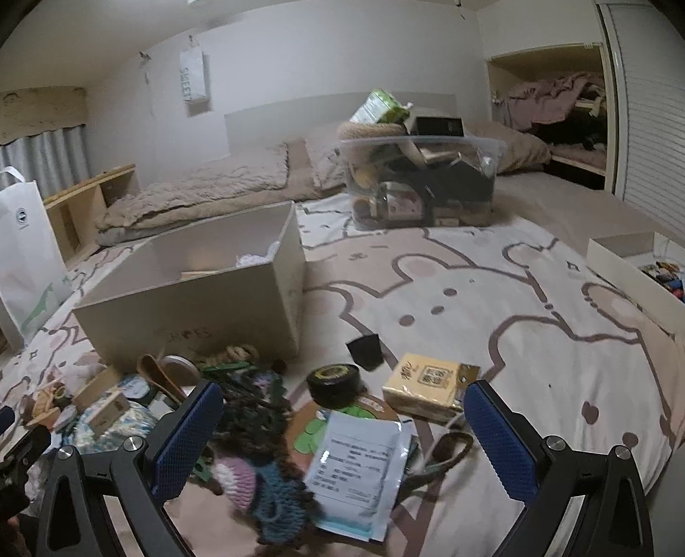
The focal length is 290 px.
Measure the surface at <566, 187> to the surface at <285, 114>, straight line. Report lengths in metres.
1.226 metres

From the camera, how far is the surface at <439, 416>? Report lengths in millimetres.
196 millimetres

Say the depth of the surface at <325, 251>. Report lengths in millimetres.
553 millimetres

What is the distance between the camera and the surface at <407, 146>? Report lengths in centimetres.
52.6 centimetres

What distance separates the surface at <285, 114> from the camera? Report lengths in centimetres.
116.6 centimetres

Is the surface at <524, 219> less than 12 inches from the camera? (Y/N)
N

